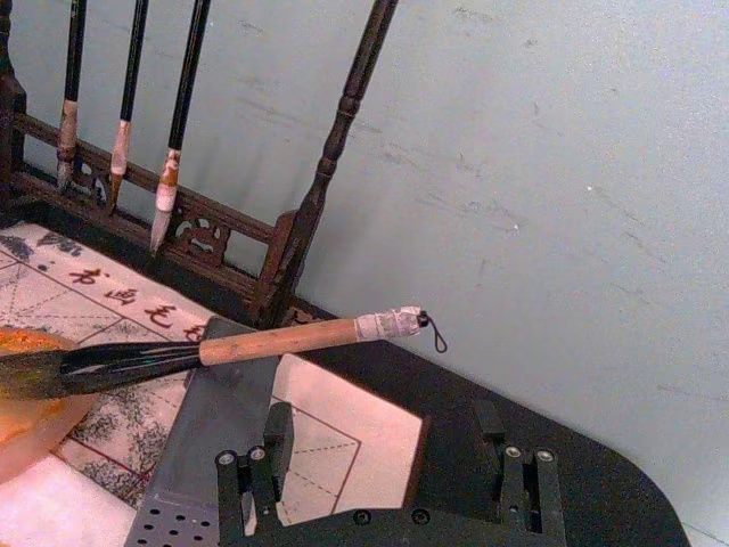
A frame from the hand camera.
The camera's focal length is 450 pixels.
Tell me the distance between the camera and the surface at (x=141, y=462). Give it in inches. 9.7 in.
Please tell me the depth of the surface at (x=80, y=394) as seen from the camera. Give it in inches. 9.4 in.
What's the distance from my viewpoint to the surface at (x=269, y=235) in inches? 12.4 in.
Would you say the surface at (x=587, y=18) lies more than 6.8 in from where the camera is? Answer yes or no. Yes.
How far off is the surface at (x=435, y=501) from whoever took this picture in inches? 11.7 in.
